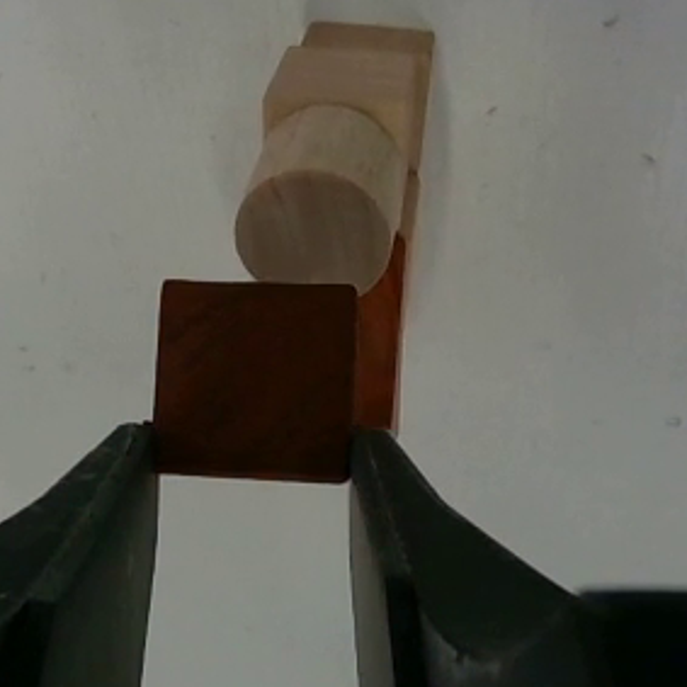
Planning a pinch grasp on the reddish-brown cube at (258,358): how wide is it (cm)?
The reddish-brown cube at (258,358) has a width of 3 cm.
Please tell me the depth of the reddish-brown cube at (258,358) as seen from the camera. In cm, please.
The estimated depth of the reddish-brown cube at (258,358) from the camera is 15 cm.
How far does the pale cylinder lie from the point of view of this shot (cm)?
The estimated depth of the pale cylinder from the camera is 17 cm.
